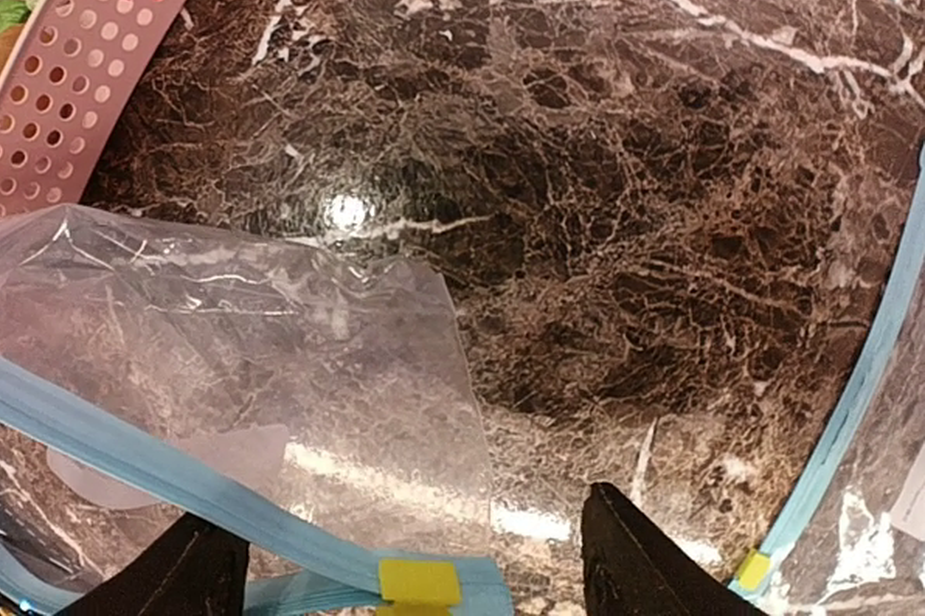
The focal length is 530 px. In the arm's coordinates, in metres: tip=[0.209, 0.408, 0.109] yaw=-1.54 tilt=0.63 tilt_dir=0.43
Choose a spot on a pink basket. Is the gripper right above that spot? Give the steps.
Pink basket: at (92, 38)
Spot straight below the gripper: (489, 420)
Offset right in the image ≈ -0.172 m
Offset up in the image ≈ 0.163 m
Image right, in the arm's axes = (cos(yaw), sin(yaw)) = (cos(-1.54), sin(-1.54)) = (0.031, -1.000)
Image up, in the arm's axes = (-sin(yaw), cos(yaw)) = (1.000, 0.031)
Move = offset right × image right + offset up × image up = -0.172 × (0.031, -1.000) + 0.163 × (1.000, 0.031) = (0.158, 0.177) m
Target = tip + move = (0.209, 0.408) + (0.158, 0.177) = (0.367, 0.585) m
Length of the move = √(0.158² + 0.177²) = 0.237 m
Lined up (within 0.02 m)? 0.237 ≥ 0.02, so no
